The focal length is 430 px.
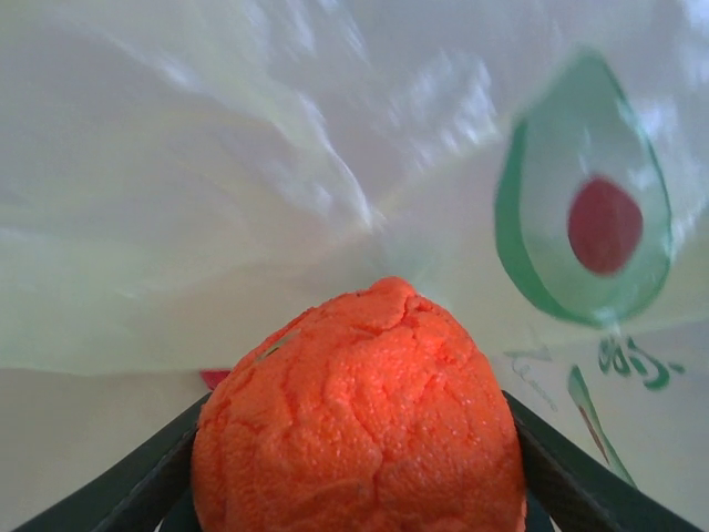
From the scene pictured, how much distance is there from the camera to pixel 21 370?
212 mm

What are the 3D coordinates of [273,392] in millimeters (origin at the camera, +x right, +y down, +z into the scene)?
(-12, 20, 68)

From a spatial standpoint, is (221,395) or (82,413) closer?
(221,395)

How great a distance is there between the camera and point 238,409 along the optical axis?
0.222 ft

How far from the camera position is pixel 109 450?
21.1 centimetres

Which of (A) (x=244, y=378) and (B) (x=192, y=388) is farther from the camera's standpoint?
(B) (x=192, y=388)

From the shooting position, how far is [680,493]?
12.11 inches

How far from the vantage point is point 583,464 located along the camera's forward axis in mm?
64

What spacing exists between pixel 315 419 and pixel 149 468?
0.087 feet

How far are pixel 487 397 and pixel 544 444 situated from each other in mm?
11

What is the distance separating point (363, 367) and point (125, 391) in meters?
0.202

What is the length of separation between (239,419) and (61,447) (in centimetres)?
19.5

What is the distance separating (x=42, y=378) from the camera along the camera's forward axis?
21.4cm

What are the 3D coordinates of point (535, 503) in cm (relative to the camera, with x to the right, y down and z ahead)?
(3.2, 4.2, 7.4)

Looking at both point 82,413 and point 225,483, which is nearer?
point 225,483

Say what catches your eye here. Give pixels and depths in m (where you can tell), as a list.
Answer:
- halved avocado [588, 222]
- orange fruit [360, 410]: 0.064 m

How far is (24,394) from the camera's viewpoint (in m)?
0.209

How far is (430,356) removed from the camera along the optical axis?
0.074 metres
